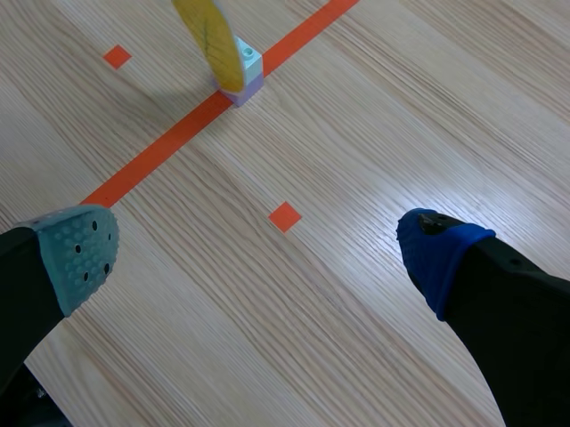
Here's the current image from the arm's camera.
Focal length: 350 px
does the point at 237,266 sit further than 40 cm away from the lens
No.
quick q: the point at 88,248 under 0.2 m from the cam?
Yes.
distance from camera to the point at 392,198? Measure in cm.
Approximately 29.1 cm.
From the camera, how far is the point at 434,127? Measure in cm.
31.1 cm from the camera.
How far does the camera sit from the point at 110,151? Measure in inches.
It's 11.6 in away.
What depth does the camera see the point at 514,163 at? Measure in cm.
The point at 514,163 sits about 30.4 cm away.
